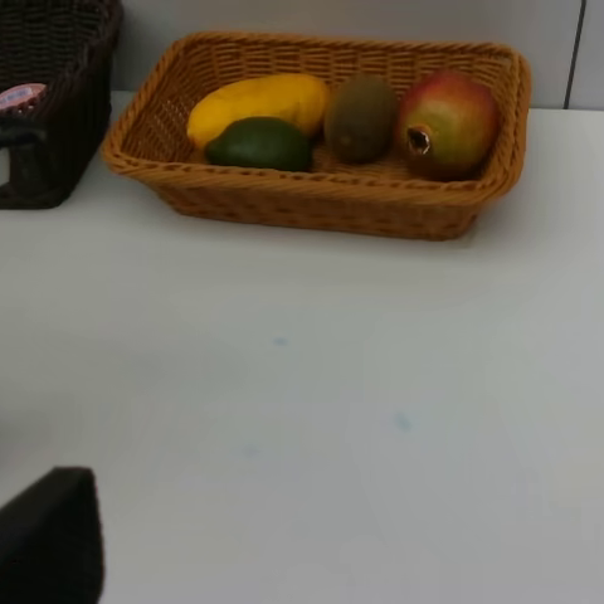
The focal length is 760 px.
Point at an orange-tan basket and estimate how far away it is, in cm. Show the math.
Location: (315, 208)
Endpoints: (111, 126), (525, 144)
Size in the image = sqrt((525 - 111)^2 + (144 - 126)^2) = 414 px
Real size ≈ 29.9 cm
Distance from the camera = focal length * real size / size in the image = 760 * 29.9 / 414 = 54.9 cm
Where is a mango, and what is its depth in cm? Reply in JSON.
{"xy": [258, 98], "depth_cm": 60.8}
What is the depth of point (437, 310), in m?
0.510
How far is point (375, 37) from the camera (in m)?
0.665
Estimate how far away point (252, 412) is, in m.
0.464
